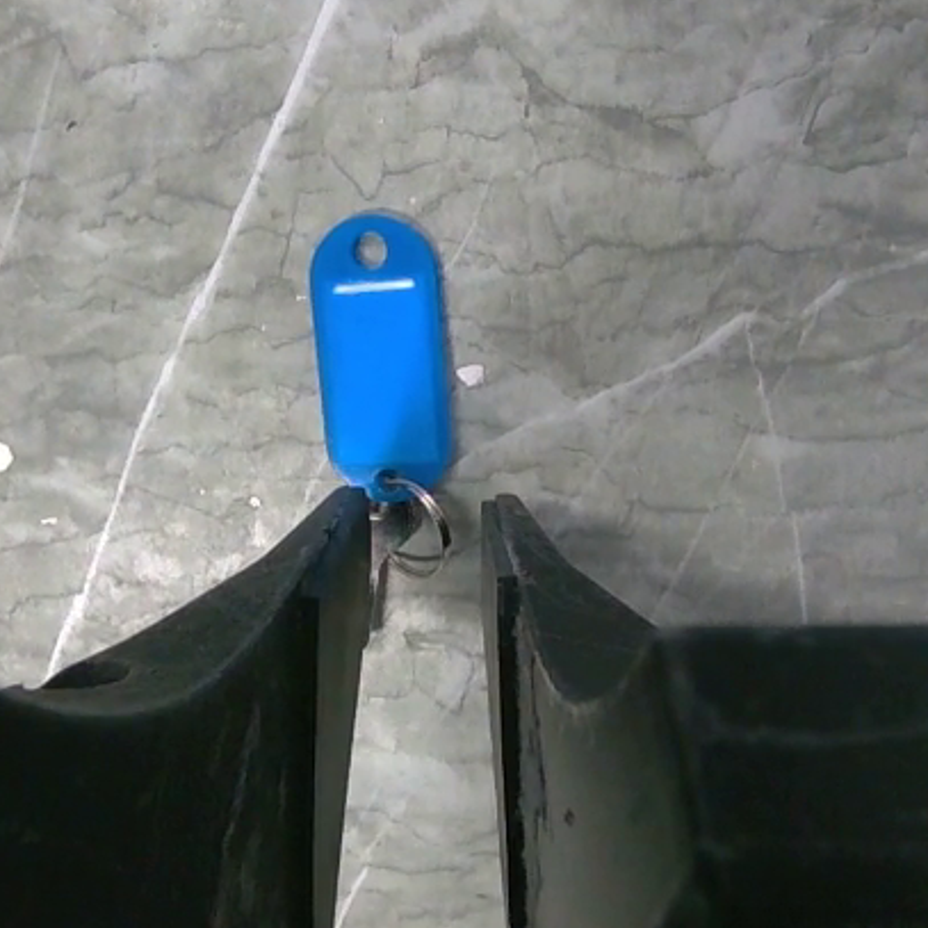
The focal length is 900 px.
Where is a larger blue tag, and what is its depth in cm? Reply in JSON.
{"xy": [375, 270], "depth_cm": 15.0}
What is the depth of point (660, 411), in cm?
14.8
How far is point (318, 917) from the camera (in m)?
0.10
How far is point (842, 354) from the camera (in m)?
0.14
